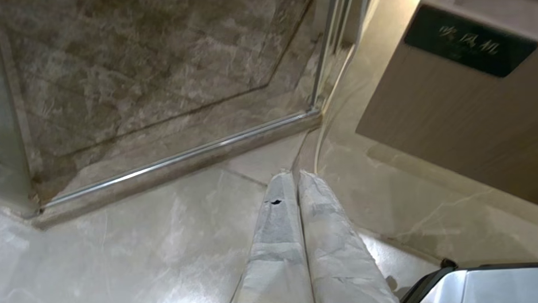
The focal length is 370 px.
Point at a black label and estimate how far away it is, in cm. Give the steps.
Pixel: (469, 39)
Edges: (411, 24), (522, 61)
Size in the image = √((522 - 411)² + (61 - 24)²) = 117 px
Actual size ≈ 9.4 cm
Depth = focal length · actual size / size in the image = 370 · 9.4 / 117 = 29.7 cm
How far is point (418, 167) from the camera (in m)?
0.73
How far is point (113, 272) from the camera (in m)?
0.65
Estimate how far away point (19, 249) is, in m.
0.66
